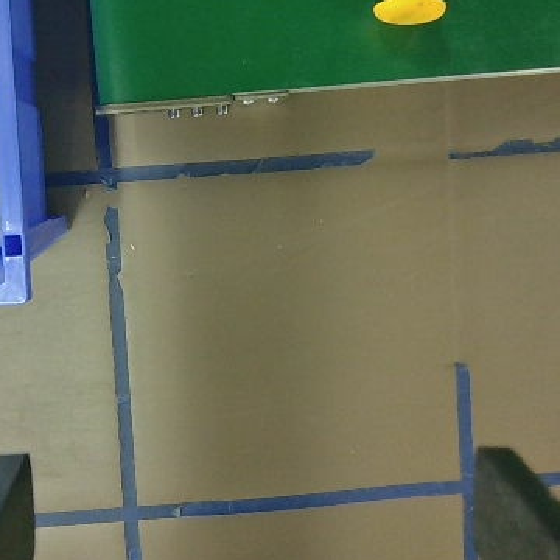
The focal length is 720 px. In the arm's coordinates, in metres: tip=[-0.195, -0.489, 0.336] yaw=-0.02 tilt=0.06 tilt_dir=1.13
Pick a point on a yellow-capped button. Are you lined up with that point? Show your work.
Yellow-capped button: pixel (413, 5)
Where the gripper would land: (196, 268)
Error right in the picture ≈ 0.120 m
Error up in the picture ≈ 0.159 m
Picture right, in the arm's axes = (cos(yaw), sin(yaw)) = (cos(-0.02), sin(-0.02)) = (1.000, -0.020)
Picture up, in the arm's axes = (-sin(yaw), cos(yaw)) = (0.020, 1.000)
Move = error right × picture right + error up × picture up = 0.120 × (1.000, -0.020) + 0.159 × (0.020, 1.000) = (0.123, 0.157) m
Target = tip + move = (-0.195, -0.489) + (0.123, 0.157) = (-0.072, -0.332) m
Length of the move = √(0.123² + 0.157²) = 0.199 m
Lined up (within 0.02 m)? 0.199 ≥ 0.02, so no
